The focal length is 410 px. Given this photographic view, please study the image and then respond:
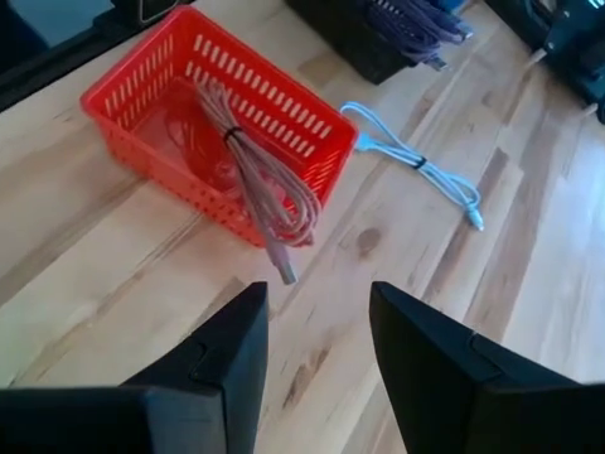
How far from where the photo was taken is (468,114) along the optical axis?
0.467 metres

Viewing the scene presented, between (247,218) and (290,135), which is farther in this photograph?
(290,135)

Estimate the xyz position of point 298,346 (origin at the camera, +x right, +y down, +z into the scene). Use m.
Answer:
(-0.003, 0.083, 0.286)

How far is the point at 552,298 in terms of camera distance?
0.420 metres

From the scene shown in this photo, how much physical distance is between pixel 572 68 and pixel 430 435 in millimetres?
666

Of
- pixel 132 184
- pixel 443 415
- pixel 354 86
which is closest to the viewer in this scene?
pixel 443 415

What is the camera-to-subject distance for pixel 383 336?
9.4 cm

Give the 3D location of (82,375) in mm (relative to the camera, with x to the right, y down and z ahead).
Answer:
(-125, 84, 224)

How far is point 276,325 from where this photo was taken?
0.931ft

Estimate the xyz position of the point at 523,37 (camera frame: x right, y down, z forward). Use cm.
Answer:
(30.7, -26.4, 58.0)

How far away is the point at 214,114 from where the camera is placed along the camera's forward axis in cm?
27.5

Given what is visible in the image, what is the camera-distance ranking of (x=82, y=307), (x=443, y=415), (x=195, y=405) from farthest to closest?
(x=82, y=307), (x=443, y=415), (x=195, y=405)

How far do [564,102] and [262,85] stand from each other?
18.59 inches

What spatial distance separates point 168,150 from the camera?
0.292 metres

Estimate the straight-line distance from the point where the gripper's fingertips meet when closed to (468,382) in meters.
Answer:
0.053

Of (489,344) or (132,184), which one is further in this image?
(132,184)

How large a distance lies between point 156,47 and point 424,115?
0.916 ft

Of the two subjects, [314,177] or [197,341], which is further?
[314,177]

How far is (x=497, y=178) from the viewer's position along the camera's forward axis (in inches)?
17.68

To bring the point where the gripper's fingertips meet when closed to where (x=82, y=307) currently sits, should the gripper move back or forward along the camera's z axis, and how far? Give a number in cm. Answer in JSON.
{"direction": "forward", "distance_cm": 12.6}

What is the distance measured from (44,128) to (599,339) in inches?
21.02

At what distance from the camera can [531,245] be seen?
17.09 inches

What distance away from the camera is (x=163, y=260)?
0.266m

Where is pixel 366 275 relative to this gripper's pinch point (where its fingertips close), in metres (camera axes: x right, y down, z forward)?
(0.045, 0.020, 0.222)

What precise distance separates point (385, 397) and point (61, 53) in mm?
340

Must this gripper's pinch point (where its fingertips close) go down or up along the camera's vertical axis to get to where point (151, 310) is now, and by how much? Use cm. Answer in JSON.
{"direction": "down", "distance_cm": 3.3}

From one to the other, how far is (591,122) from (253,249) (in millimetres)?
543
